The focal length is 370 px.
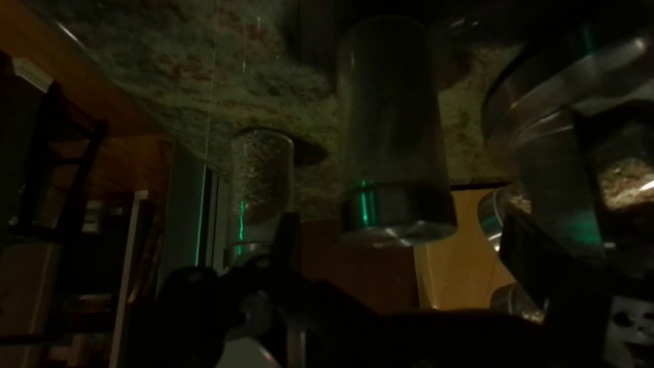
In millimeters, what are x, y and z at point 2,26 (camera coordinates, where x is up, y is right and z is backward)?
(560, -1154, -1326)

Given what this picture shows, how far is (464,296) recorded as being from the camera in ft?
1.13

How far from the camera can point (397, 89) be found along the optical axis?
0.477 feet

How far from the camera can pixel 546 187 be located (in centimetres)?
18.5

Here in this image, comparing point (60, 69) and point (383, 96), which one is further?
point (60, 69)

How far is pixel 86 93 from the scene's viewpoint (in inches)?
68.17

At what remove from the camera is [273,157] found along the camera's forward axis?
245mm

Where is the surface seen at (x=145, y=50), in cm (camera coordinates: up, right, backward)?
(6.2, -8.4, -17.2)

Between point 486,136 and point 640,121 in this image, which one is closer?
point 640,121

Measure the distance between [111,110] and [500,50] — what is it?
208.4cm

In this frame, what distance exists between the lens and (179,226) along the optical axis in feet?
1.77

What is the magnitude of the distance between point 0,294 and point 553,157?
3.37 meters

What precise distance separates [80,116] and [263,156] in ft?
6.88

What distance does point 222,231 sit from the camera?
0.56 meters

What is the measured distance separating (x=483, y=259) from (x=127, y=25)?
328 millimetres

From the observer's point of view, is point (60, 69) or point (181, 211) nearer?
point (181, 211)

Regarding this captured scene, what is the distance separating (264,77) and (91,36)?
0.08 metres

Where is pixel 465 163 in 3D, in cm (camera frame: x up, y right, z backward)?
(1.9, 11.5, -31.9)

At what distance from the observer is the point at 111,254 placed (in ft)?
9.82

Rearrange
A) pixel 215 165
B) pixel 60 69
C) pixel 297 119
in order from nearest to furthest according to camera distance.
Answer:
pixel 297 119 → pixel 215 165 → pixel 60 69

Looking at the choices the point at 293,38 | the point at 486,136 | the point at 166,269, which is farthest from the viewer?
the point at 166,269

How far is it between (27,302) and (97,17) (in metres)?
3.37

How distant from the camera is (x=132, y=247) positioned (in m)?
2.93
